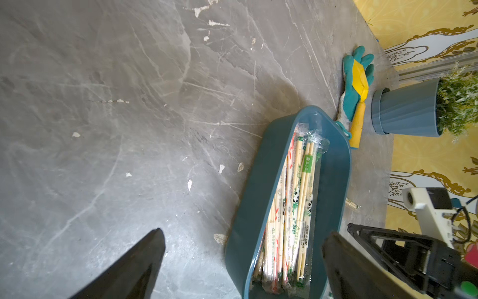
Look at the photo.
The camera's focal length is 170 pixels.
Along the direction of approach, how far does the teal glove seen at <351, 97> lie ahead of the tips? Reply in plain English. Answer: Only counting the approach direction, the teal glove seen at <351, 97> is forward of the fingertip plane by 31.9 cm.
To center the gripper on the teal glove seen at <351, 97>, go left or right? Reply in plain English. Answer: For alignment with the teal glove seen at <351, 97>, the direction of travel is right.
